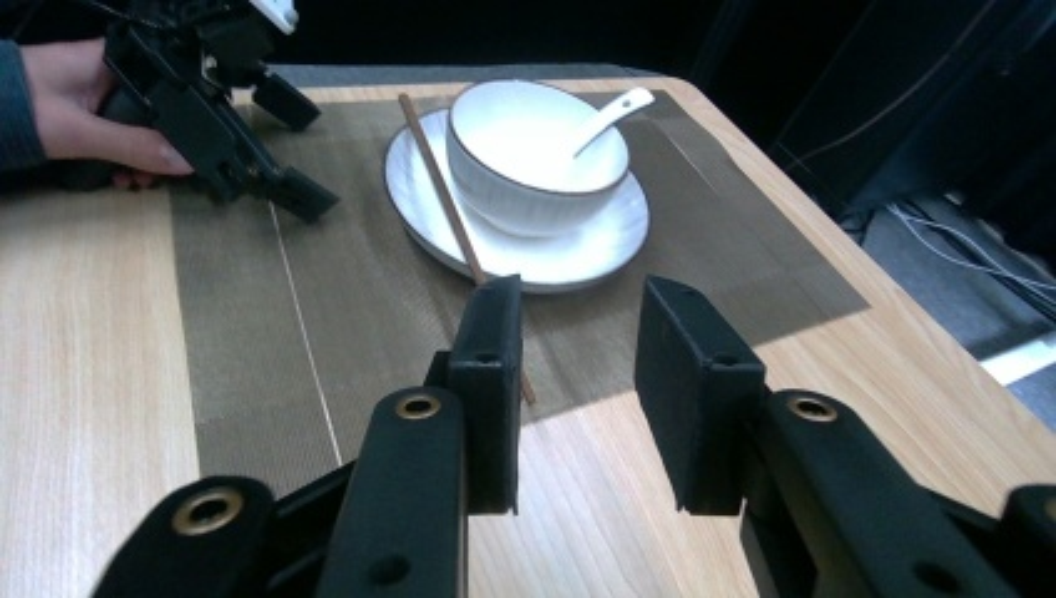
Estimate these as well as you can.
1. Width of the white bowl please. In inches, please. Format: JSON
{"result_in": 4.4}
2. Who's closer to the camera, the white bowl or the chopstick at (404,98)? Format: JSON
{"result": "white bowl"}
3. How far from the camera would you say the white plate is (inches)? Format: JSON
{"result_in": 14.2}
